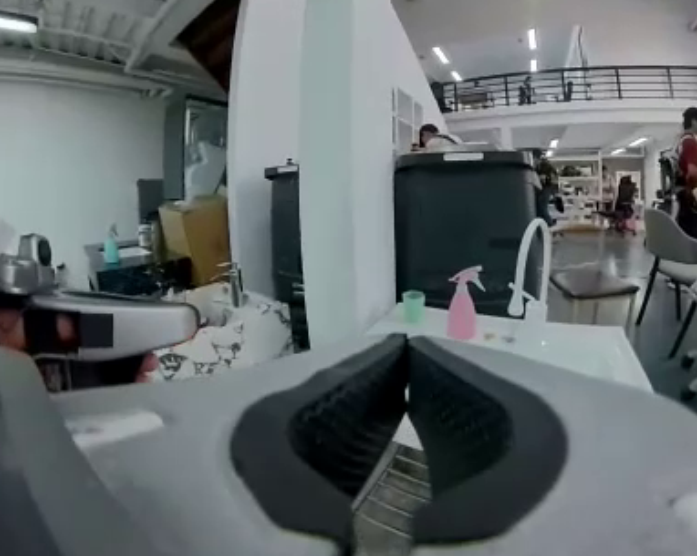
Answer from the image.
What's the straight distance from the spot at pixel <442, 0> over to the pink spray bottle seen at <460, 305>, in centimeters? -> 702.1
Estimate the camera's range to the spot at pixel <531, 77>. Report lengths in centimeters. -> 402.5
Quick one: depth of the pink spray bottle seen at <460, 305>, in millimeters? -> 745
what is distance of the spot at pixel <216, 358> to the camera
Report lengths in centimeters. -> 82.7
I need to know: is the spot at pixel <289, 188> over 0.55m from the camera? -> yes
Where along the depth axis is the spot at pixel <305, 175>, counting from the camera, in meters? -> 0.810
